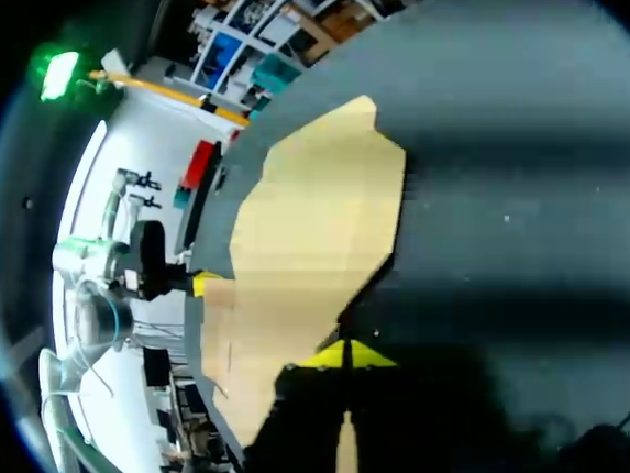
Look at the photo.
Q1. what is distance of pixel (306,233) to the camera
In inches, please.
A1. 7.5 in

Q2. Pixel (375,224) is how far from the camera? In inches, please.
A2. 5.3 in

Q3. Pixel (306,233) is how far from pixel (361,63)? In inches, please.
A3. 8.5 in

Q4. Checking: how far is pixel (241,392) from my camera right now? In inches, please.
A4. 8.9 in

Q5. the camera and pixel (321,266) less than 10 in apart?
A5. Yes

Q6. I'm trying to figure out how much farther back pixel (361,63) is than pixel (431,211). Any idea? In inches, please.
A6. 4.1 in

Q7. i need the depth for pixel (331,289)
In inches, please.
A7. 5.9 in

